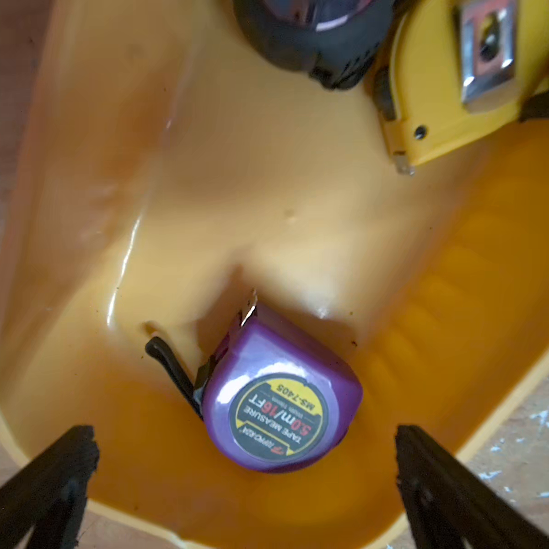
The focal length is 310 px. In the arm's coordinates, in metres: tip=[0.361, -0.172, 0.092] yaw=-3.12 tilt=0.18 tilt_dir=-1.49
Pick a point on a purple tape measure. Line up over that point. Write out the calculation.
Purple tape measure: pixel (276, 408)
Where the gripper would land: (238, 360)
Gap right in the picture ≈ 0.017 m
Gap up in the picture ≈ -0.023 m
Picture right, in the arm's axes = (cos(yaw), sin(yaw)) = (cos(-3.12), sin(-3.12)) = (-1.000, -0.022)
Picture up, in the arm's axes = (-sin(yaw), cos(yaw)) = (0.022, -1.000)
Move = gap right × picture right + gap up × picture up = 0.017 × (-1.000, -0.022) + (-0.023) × (0.022, -1.000) = (-0.018, 0.023) m
New position = tip + move = (0.361, -0.172) + (-0.018, 0.023) = (0.343, -0.149) m
Distance to move = √((-0.018)² + 0.023²) = 0.029 m
Lined up already (within 0.02 m)? 0.029 ≥ 0.02, so no
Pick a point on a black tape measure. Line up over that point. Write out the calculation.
Black tape measure: pixel (314, 29)
Where the gripper would land: (238, 360)
Gap right in the picture ≈ 0.024 m
Gap up in the picture ≈ 0.115 m
Picture right, in the arm's axes = (cos(yaw), sin(yaw)) = (cos(-3.12), sin(-3.12)) = (-1.000, -0.022)
Picture up, in the arm's axes = (-sin(yaw), cos(yaw)) = (0.022, -1.000)
Move = gap right × picture right + gap up × picture up = 0.024 × (-1.000, -0.022) + 0.115 × (0.022, -1.000) = (-0.021, -0.116) m
New position = tip + move = (0.361, -0.172) + (-0.021, -0.116) = (0.340, -0.288) m
Distance to move = √((-0.021)² + (-0.116)²) = 0.118 m
Lined up already (within 0.02 m)? 0.118 ≥ 0.02, so no
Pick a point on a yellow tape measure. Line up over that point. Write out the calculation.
Yellow tape measure: pixel (462, 80)
Where the gripper would land: (238, 360)
Gap right in the picture ≈ 0.082 m
Gap up in the picture ≈ 0.104 m
Picture right, in the arm's axes = (cos(yaw), sin(yaw)) = (cos(-3.12), sin(-3.12)) = (-1.000, -0.022)
Picture up, in the arm's axes = (-sin(yaw), cos(yaw)) = (0.022, -1.000)
Move = gap right × picture right + gap up × picture up = 0.082 × (-1.000, -0.022) + 0.104 × (0.022, -1.000) = (-0.080, -0.106) m
New position = tip + move = (0.361, -0.172) + (-0.080, -0.106) = (0.281, -0.278) m
Distance to move = √((-0.080)² + (-0.106)²) = 0.133 m
Lined up already (within 0.02 m)? 0.133 ≥ 0.02, so no
